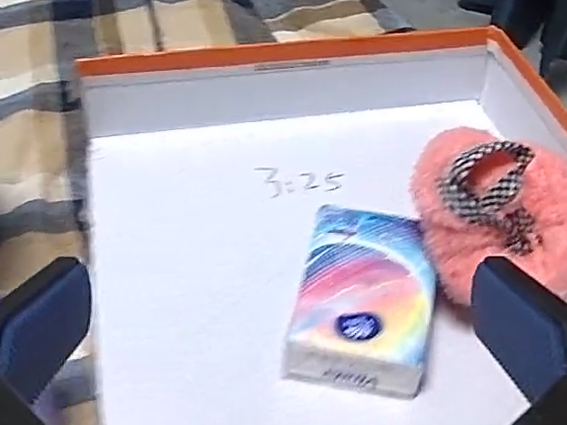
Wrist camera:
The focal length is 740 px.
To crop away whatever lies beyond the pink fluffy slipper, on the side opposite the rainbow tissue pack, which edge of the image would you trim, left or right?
Right
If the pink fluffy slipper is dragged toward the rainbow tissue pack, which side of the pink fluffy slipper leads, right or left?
Left
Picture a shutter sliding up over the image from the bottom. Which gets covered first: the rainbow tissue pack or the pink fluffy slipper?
The rainbow tissue pack
